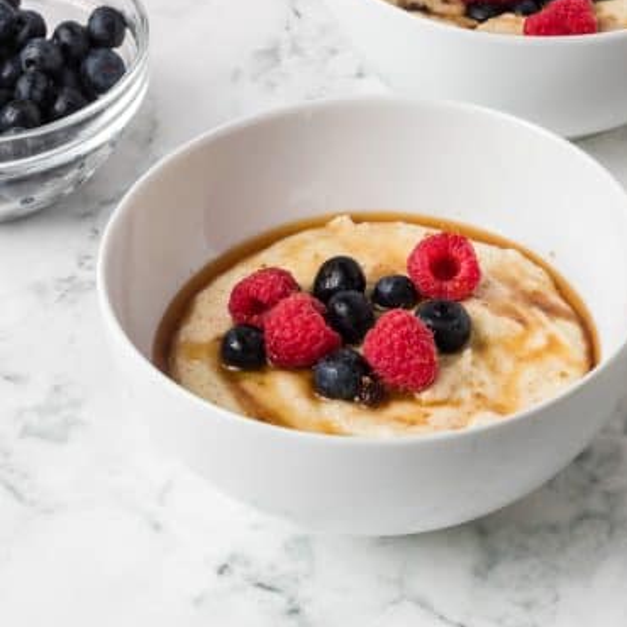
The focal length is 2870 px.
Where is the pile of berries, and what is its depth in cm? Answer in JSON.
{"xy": [356, 321], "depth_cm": 82.0}
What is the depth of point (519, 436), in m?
0.76
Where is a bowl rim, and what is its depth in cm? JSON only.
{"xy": [346, 105], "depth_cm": 88.1}
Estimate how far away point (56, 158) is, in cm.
90.0
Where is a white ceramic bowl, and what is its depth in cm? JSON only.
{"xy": [373, 180], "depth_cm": 88.7}
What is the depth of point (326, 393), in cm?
80.3
